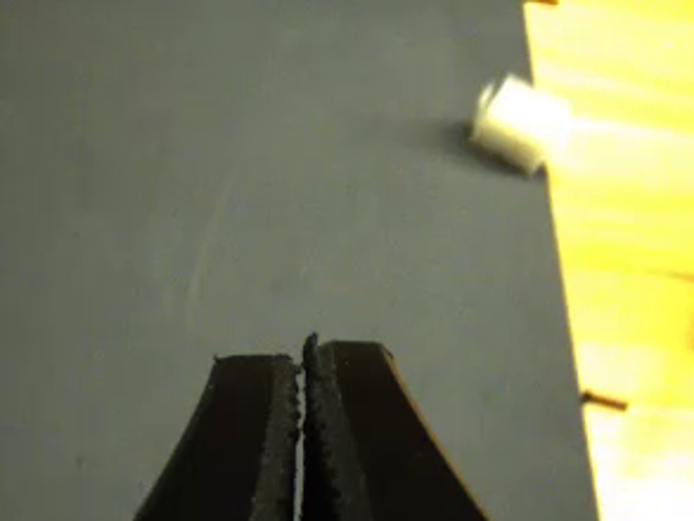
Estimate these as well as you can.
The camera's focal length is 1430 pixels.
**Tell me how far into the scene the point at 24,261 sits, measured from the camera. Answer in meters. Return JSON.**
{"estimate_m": 0.309}

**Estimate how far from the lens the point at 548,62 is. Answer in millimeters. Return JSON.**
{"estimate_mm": 380}

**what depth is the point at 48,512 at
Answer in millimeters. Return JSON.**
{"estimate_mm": 280}

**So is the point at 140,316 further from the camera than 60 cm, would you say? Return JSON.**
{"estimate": false}

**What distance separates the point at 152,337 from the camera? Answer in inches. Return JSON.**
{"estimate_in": 12.1}

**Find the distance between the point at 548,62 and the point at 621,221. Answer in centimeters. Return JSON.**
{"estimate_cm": 5.2}

